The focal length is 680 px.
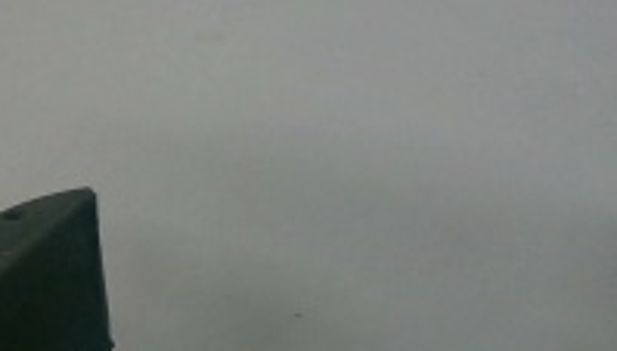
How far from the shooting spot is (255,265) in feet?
0.41

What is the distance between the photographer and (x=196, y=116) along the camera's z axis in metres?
0.14

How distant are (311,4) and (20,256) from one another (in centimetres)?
10.6

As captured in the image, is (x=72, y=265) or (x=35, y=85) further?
(x=35, y=85)

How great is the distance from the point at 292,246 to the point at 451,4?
0.07 m

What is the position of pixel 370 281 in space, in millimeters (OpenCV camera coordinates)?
(12, 19, 122)

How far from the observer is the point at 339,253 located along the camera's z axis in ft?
0.41

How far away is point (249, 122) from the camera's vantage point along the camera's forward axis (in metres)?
0.14

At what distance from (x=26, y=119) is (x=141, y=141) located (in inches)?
1.01

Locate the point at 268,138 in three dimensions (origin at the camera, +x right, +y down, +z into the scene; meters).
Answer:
(-0.008, -0.008, 0.141)

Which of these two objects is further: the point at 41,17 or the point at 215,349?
the point at 41,17

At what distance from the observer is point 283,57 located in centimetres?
15.3

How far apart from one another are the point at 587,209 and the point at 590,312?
0.071ft

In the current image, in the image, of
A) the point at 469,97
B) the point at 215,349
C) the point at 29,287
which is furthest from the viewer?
the point at 469,97

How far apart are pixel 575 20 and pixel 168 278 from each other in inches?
4.32

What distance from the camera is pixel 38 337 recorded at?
0.254 feet

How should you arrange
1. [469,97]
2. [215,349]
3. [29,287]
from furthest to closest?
[469,97] > [215,349] > [29,287]

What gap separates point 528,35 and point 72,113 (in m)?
0.10

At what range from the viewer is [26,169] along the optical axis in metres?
0.14

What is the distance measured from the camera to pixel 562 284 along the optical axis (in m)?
0.12

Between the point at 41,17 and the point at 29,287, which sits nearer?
the point at 29,287

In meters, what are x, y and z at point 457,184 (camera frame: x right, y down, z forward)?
(0.030, 0.002, 0.133)

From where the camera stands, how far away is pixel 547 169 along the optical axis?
134 millimetres
